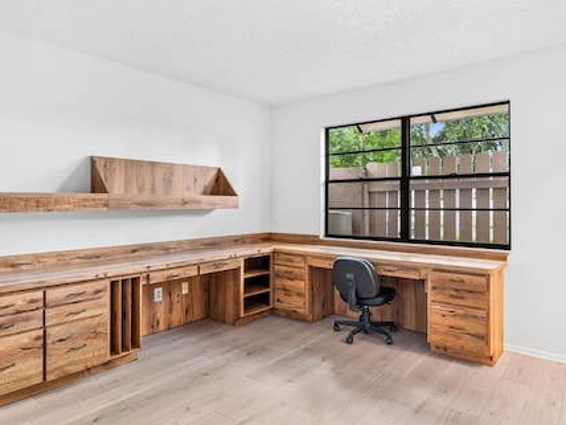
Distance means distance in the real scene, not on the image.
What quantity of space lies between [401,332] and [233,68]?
3.14 m

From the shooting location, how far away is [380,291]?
3.90 meters

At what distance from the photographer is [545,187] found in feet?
11.5

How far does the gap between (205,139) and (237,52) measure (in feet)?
4.37

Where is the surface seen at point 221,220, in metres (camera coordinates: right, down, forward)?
(-0.73, 0.09, 4.85)

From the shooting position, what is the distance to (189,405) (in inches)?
106

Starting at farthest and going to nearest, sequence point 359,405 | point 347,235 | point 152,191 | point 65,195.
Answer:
1. point 347,235
2. point 152,191
3. point 65,195
4. point 359,405

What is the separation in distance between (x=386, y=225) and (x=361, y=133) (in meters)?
1.27

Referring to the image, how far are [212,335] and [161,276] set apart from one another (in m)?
0.92

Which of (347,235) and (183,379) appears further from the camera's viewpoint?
(347,235)

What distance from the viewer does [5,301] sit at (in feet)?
8.69

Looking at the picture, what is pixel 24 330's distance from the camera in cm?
273

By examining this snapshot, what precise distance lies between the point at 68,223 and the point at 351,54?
286cm

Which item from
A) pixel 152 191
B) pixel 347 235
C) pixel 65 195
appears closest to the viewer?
pixel 65 195

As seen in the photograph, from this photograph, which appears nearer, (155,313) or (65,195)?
(65,195)

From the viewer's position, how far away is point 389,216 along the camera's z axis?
4.70m

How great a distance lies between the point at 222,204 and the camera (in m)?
4.46

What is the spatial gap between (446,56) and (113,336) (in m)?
3.74

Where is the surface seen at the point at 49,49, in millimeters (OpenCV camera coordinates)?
(-1929, -1345, 3322)

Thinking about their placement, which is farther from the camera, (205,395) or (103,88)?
(103,88)

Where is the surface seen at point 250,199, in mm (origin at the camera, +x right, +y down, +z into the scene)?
(-419, -173, 5258)

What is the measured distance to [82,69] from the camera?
3.55 m

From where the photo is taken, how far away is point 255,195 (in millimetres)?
5336
